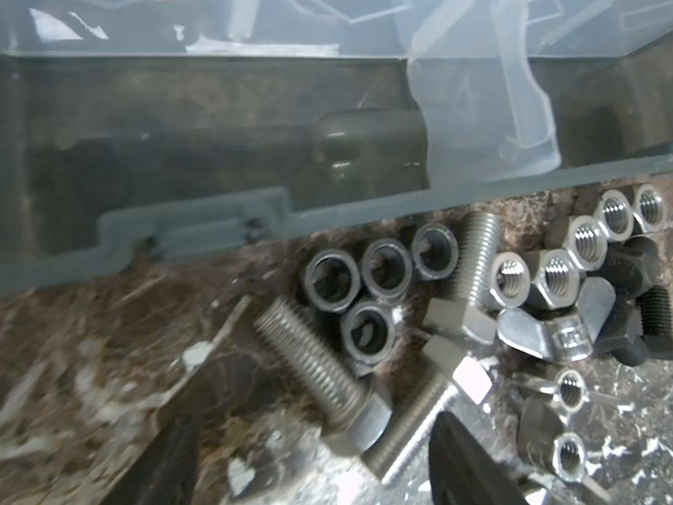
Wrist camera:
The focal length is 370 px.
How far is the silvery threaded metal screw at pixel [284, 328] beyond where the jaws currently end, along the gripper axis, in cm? Around 3.1cm forward.
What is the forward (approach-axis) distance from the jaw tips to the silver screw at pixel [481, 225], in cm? 7.0cm along the approach axis.
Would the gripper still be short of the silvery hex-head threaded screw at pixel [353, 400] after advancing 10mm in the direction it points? yes
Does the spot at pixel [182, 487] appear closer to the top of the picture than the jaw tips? No.
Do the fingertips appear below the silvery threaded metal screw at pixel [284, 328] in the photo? Yes.
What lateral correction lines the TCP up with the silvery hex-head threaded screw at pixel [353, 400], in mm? Around 15mm right.
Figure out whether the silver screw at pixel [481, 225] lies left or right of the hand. Right for the silver screw at pixel [481, 225].
